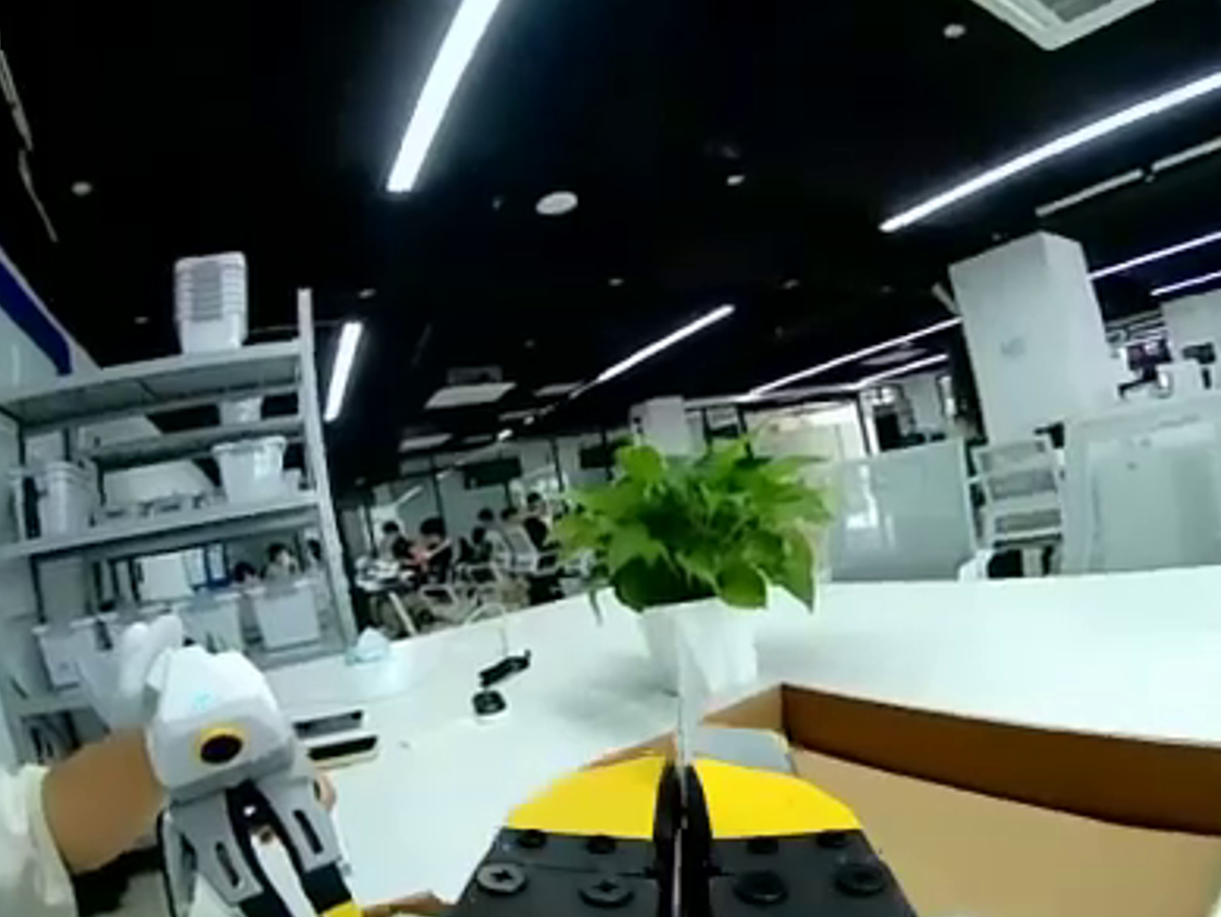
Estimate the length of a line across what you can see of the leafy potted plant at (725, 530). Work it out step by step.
True span ~ 30.7 cm
Opposite edges: (630, 608), (815, 458)
Span in the image = sqrt((815 - 630)**2 + (608 - 458)**2) = 238 px
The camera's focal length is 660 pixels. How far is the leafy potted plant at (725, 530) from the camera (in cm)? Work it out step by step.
Depth = focal length * true span / span in the image = 660 * 30.7 / 238 = 85.1 cm
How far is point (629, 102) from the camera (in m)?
2.652
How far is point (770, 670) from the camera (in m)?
0.873
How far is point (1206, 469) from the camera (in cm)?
75.0
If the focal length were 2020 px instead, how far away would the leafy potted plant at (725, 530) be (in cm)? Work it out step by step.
Depth = focal length * true span / span in the image = 2020 * 30.7 / 238 = 260.6 cm
